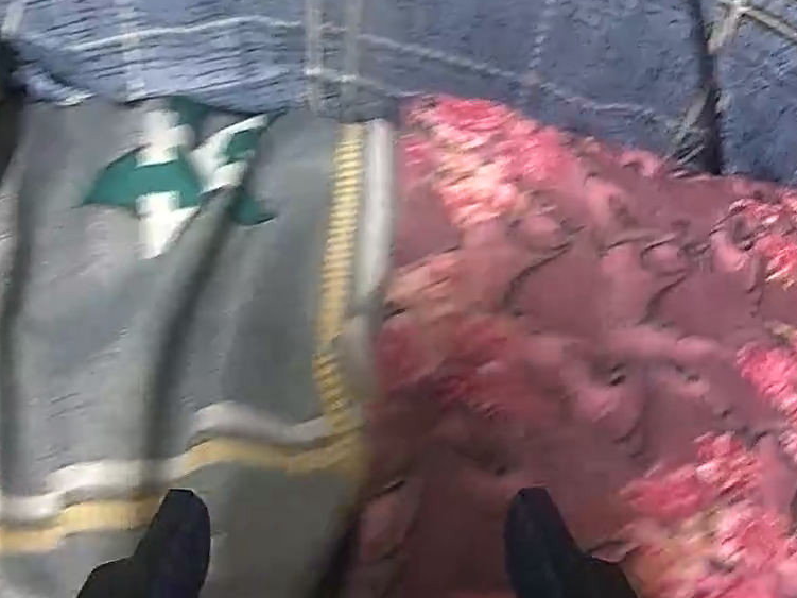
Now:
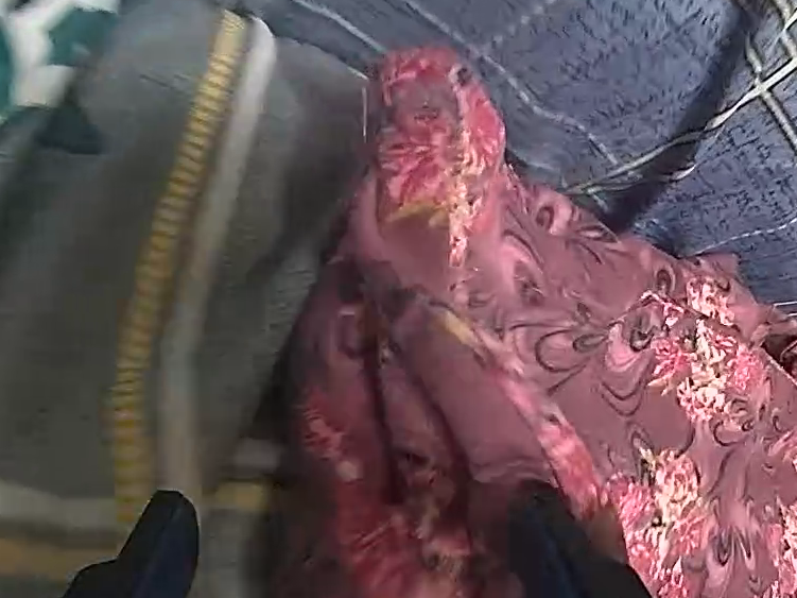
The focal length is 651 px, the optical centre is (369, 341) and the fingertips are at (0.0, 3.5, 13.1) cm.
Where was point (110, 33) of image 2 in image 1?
[264, 140]
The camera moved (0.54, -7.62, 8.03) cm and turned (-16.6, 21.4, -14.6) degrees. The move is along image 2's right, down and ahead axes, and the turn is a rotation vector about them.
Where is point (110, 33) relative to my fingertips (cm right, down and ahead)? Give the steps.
Same point in image 1: (264, 140)
Lens distortion: too large to triangulate
Depth ~ 16.2 cm
Right of the camera ~ -7.5 cm
Down from the camera ~ -8.9 cm
Offset = (right, down, depth) - fingertips = (-7.5, -8.9, 16.2) - (0.0, 3.5, 13.1) = (-7.5, -12.4, 3.1) cm
Between the fingers? no
